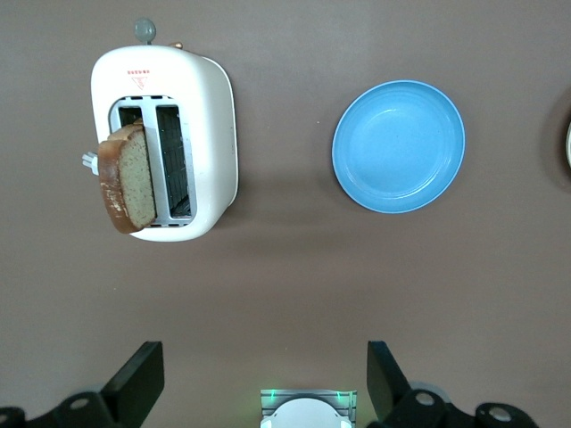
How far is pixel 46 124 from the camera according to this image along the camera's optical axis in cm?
53.9

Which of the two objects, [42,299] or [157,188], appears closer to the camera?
[157,188]

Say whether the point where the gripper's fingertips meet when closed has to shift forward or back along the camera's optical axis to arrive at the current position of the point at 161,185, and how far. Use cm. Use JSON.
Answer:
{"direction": "forward", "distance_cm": 24.2}

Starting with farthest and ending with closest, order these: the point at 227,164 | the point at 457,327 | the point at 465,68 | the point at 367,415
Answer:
the point at 367,415
the point at 457,327
the point at 465,68
the point at 227,164

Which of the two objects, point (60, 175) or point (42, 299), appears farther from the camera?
point (42, 299)

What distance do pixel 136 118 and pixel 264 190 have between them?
0.725ft

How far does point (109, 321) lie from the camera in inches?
25.77

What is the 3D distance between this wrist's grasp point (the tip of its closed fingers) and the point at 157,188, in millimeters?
298

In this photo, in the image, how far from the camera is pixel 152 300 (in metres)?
0.64

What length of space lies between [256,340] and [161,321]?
7.25 inches

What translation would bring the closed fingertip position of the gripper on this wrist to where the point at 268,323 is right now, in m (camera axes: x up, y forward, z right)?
(-0.135, 0.482, -0.028)

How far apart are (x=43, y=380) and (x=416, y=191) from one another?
0.82m

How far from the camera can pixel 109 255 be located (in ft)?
2.00

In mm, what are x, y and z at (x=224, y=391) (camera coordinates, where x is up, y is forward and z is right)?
(-356, 702, -131)

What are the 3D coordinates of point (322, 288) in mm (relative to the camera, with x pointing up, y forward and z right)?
(-126, 620, 61)

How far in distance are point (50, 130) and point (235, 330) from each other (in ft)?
1.51

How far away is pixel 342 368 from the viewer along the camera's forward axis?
677 millimetres

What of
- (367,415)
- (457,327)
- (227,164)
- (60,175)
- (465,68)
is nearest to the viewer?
(227,164)

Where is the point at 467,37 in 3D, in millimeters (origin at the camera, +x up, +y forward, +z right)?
(258, 489, 255)

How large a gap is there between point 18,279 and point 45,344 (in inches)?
5.73

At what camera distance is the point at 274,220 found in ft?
1.91

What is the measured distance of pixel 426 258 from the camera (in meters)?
0.60

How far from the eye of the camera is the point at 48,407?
28.67 inches

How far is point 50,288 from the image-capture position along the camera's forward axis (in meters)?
0.63

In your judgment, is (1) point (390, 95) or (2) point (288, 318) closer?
(1) point (390, 95)

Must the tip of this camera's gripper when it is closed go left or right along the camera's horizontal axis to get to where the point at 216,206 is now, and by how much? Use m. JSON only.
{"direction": "left", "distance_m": 0.078}

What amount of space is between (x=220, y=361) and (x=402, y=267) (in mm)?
394
